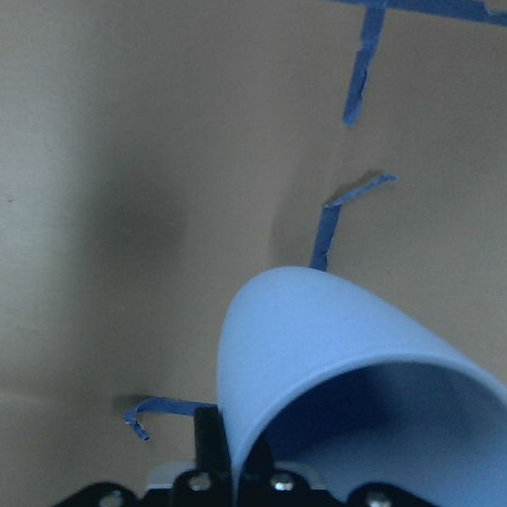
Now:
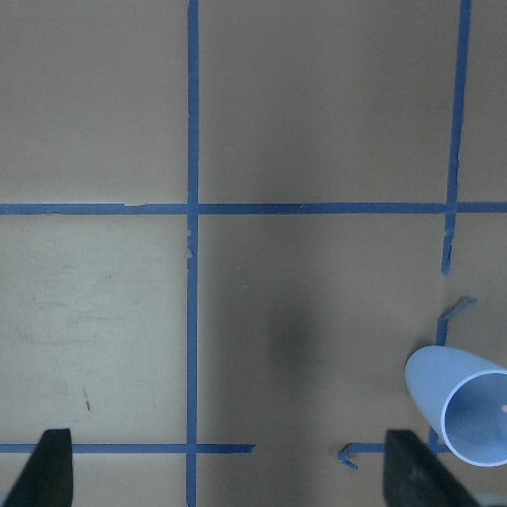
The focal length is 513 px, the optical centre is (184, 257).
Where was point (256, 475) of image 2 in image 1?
out of view
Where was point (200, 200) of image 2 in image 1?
out of view
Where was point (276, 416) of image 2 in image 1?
[29, 338]
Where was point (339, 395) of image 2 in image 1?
[139, 316]
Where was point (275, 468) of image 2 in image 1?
[23, 422]
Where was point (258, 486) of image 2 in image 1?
out of view
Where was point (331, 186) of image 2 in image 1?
out of view
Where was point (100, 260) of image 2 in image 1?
out of view
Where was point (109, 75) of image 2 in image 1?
out of view
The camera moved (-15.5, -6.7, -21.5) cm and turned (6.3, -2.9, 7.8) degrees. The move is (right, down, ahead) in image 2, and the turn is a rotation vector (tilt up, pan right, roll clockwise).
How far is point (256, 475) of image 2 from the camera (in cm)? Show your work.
Match in image 1: out of view, so can't triangulate
Estimated depth ≈ 51.4 cm
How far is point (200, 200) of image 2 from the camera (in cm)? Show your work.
Match in image 1: out of view, so can't triangulate
Estimated depth ≈ 47.8 cm
